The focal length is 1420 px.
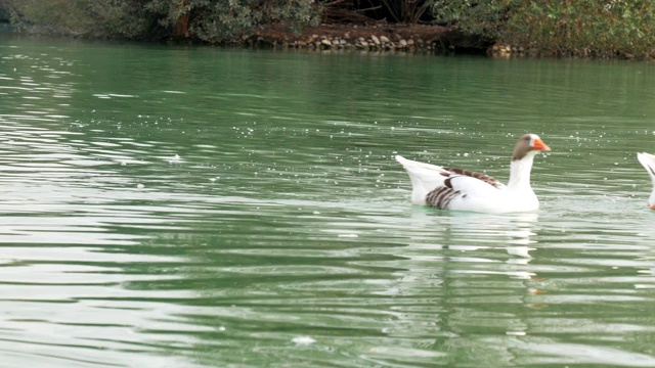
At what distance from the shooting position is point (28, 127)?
18906mm

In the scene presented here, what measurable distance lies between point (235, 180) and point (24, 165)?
88.7 inches

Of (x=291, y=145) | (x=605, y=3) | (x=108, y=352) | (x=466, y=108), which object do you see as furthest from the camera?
(x=605, y=3)

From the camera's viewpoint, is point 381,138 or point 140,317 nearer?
point 140,317

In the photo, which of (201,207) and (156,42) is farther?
(156,42)

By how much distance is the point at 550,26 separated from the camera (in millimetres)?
47719

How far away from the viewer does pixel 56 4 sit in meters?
52.1

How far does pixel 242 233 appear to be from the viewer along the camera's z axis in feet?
33.9

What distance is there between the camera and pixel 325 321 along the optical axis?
7.30 metres

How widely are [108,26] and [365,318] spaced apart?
44985mm

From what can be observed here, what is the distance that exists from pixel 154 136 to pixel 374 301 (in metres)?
10.8

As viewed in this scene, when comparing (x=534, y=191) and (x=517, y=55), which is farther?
(x=517, y=55)

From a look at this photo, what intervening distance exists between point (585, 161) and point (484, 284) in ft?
28.4

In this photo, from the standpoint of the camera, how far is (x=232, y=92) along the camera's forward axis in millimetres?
27438

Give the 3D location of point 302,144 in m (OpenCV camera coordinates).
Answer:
(-0.32, -0.50, 17.84)

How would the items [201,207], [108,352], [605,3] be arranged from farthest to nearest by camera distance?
[605,3], [201,207], [108,352]

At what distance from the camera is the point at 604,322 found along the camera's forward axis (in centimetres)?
750

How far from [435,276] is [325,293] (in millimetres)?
965

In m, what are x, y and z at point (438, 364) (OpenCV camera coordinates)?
(0.51, 0.83, 6.50)

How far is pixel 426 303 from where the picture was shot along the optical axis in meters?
7.86

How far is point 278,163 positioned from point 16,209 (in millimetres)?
4832

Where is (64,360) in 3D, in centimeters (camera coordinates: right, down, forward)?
(-118, 79, 638)

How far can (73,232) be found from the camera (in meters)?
10.0
